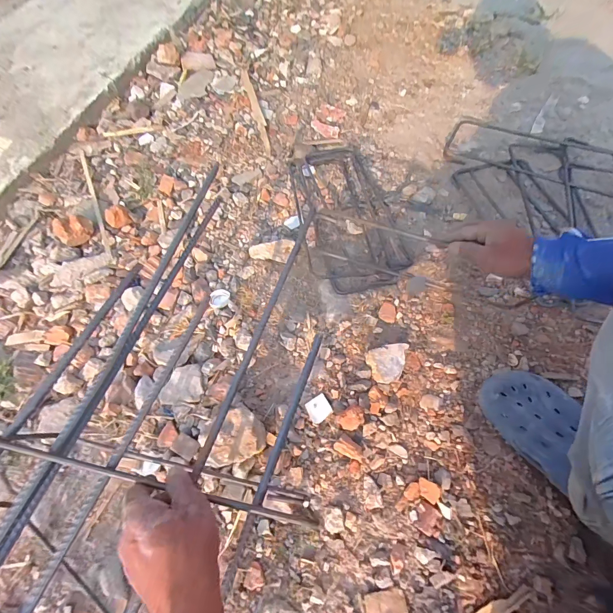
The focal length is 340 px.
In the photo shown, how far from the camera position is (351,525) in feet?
1.555

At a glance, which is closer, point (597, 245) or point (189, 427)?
point (597, 245)

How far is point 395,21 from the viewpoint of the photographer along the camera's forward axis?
113.7cm

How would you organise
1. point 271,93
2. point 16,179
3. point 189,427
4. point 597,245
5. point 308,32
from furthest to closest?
1. point 308,32
2. point 271,93
3. point 16,179
4. point 189,427
5. point 597,245

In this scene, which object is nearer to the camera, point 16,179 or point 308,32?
point 16,179

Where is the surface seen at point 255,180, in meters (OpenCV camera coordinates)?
(-0.114, -0.285, 0.766)

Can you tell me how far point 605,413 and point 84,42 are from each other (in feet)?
4.395

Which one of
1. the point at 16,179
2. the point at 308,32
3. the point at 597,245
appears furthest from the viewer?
the point at 308,32

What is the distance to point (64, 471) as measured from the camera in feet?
1.722

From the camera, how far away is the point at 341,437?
0.512 metres

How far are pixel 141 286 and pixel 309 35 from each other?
90.5cm

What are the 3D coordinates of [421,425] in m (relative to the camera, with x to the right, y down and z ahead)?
(0.177, 0.184, 0.526)

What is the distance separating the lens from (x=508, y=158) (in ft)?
2.461

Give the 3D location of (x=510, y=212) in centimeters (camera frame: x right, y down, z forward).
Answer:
(42.1, -19.4, 70.2)

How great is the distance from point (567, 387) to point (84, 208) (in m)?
0.965

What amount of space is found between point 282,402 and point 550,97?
981 mm

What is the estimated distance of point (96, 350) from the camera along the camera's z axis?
1.991 ft

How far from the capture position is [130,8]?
1.010 meters

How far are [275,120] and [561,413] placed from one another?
84.4 centimetres

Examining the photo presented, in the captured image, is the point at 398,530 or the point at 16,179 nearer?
the point at 398,530

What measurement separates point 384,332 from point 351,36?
3.114 ft

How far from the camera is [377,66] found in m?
0.967

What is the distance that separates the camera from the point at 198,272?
26.64 inches
